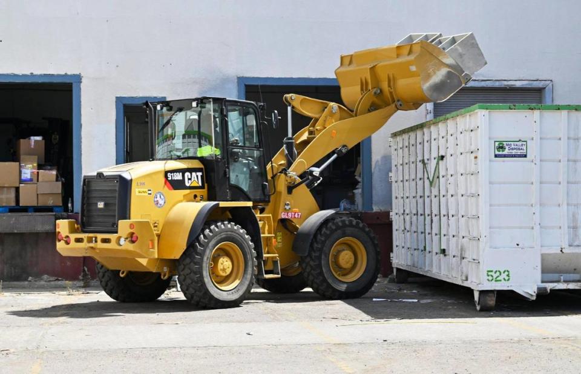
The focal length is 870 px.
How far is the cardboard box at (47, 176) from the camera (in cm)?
1637.5
